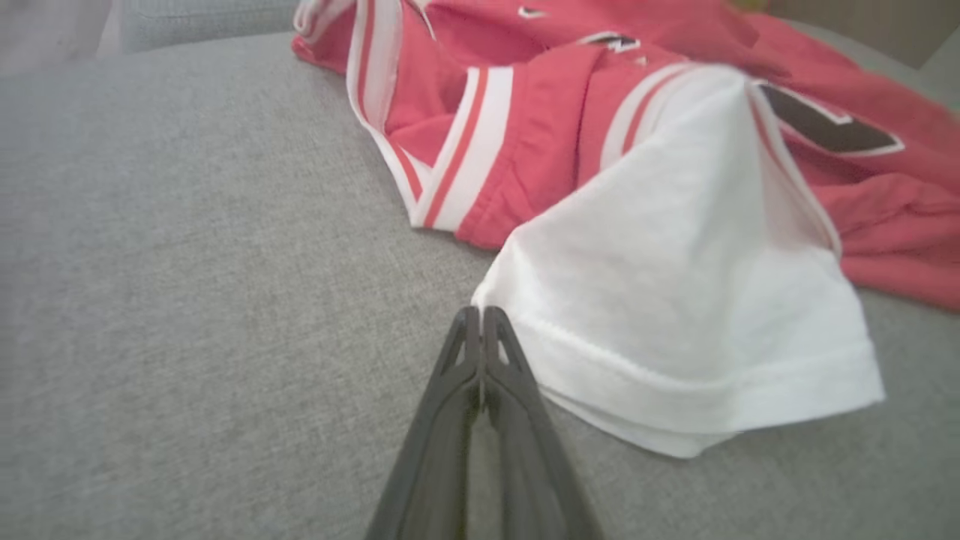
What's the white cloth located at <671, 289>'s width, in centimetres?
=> 9.3cm.
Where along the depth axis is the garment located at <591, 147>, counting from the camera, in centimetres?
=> 10.4cm.
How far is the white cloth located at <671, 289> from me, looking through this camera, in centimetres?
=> 8.8cm.
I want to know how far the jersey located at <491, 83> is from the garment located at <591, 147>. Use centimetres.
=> 5.1cm.
